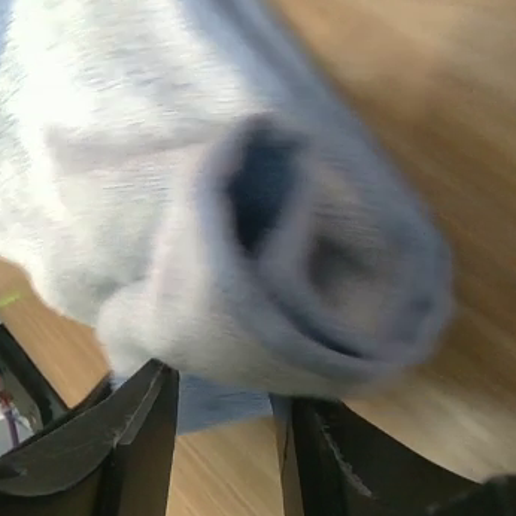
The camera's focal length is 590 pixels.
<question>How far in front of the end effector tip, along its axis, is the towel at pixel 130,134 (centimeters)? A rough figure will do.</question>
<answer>About 4 centimeters.</answer>
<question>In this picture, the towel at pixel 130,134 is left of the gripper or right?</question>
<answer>Going by the photo, left.</answer>
